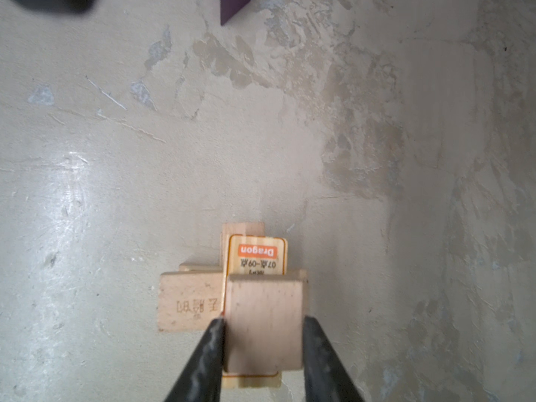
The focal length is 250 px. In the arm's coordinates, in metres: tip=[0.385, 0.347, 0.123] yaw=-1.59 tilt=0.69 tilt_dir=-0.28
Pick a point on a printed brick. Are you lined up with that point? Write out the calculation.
Printed brick: pixel (256, 257)
Spot straight below the gripper: (260, 336)
Offset right in the image ≈ 0.001 m
Offset up in the image ≈ 0.027 m
Image right, in the arm's axes = (cos(yaw), sin(yaw)) = (cos(-1.59), sin(-1.59)) = (-0.019, -1.000)
Image up, in the arm's axes = (-sin(yaw), cos(yaw)) = (1.000, -0.019)
Move = offset right × image right + offset up × image up = 0.001 × (-0.019, -1.000) + 0.027 × (1.000, -0.019) = (0.027, -0.002) m
Goal = tip + move = (0.385, 0.347) + (0.027, -0.002) = (0.412, 0.345) m
Length of the move = √(0.027² + (-0.002)²) = 0.027 m
Lined up (within 0.02 m)? 0.027 ≥ 0.02, so no
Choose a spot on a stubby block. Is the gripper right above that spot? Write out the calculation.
Stubby block: pixel (266, 298)
Spot straight below the gripper: (260, 336)
Offset right in the image ≈ 0.001 m
Offset up in the image ≈ 0.014 m
Image right, in the arm's axes = (cos(yaw), sin(yaw)) = (cos(-1.59), sin(-1.59)) = (-0.019, -1.000)
Image up, in the arm's axes = (-sin(yaw), cos(yaw)) = (1.000, -0.019)
Move = offset right × image right + offset up × image up = 0.001 × (-0.019, -1.000) + 0.014 × (1.000, -0.019) = (0.014, -0.001) m
Goal = tip + move = (0.385, 0.347) + (0.014, -0.001) = (0.399, 0.346) m
Length of the move = √(0.014² + (-0.001)²) = 0.014 m
Lined up (within 0.02 m)? 0.014 < 0.02, so yes
